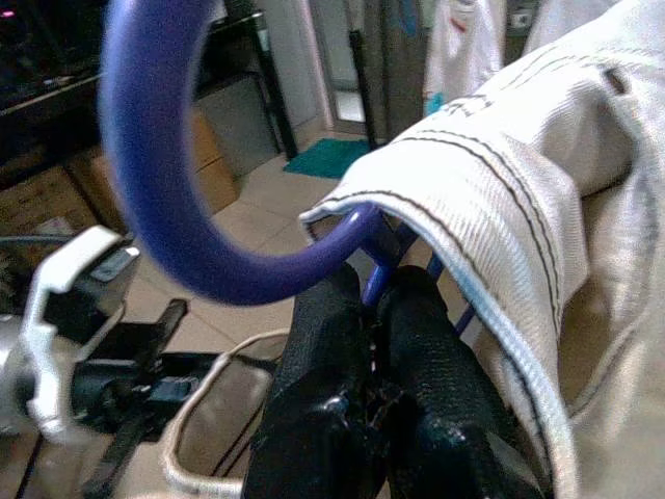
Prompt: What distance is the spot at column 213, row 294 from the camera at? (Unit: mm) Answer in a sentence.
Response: From the viewpoint of this photo, the spot at column 213, row 294 is 67 mm away.

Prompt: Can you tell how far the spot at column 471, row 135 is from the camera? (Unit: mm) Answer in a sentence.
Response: Seen from the camera, the spot at column 471, row 135 lies at a depth of 94 mm.

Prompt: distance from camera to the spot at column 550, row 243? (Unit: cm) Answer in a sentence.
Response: The spot at column 550, row 243 lies at roughly 8.6 cm from the camera.

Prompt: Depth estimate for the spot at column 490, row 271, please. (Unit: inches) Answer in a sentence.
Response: The distance between the lens and the spot at column 490, row 271 is 2.8 in.

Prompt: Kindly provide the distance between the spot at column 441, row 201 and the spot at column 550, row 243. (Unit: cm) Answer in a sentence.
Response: In the real scene, the spot at column 441, row 201 and the spot at column 550, row 243 are separated by 2.8 cm, point to point.

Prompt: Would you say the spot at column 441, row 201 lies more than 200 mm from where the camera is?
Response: no

